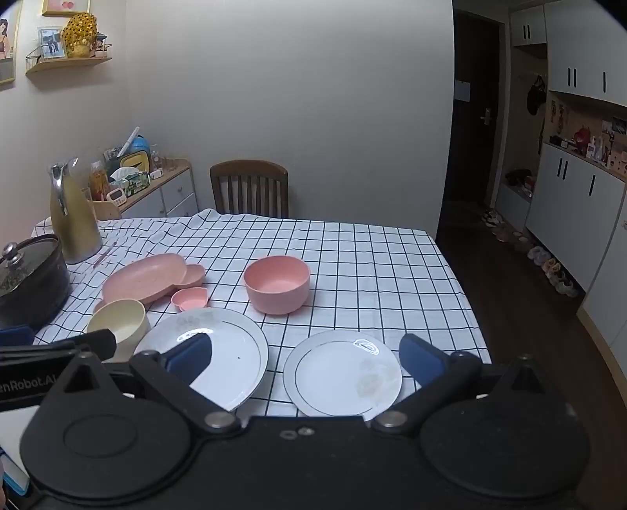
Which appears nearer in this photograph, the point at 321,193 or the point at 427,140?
the point at 427,140

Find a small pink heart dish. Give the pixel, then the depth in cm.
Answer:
(190, 298), 51.3 cm

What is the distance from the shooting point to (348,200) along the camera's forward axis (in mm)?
1422

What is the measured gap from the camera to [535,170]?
2242 millimetres

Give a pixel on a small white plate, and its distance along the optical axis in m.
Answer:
[345,373], 0.376 m

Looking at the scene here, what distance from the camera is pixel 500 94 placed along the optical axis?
6.962 feet

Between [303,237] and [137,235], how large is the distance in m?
0.496

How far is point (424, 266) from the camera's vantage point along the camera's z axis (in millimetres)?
599

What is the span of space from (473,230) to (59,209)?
2.919 m

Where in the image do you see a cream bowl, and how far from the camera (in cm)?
(118, 320), 43.0 cm

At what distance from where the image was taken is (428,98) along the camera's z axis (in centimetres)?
109.1

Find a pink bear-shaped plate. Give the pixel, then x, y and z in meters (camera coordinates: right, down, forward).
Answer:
[151,276], at (-0.341, 0.023, 0.575)

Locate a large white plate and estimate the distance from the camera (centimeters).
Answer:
[231, 349], 41.5 centimeters

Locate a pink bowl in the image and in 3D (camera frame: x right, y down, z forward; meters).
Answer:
(278,282), at (-0.053, 0.030, 0.540)

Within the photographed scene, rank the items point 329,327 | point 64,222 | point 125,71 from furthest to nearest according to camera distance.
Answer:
point 125,71
point 64,222
point 329,327

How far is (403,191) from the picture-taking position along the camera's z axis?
1361mm

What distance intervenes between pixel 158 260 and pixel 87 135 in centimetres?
96.9

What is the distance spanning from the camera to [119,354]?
1.162 ft

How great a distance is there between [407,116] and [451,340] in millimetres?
1116

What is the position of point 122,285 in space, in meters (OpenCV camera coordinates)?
(-0.398, 0.040, 0.538)

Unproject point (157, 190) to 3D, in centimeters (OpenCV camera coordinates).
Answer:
(-65.4, -33.2, 112.3)

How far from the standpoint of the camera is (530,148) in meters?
2.225

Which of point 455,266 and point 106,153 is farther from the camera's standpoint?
point 455,266
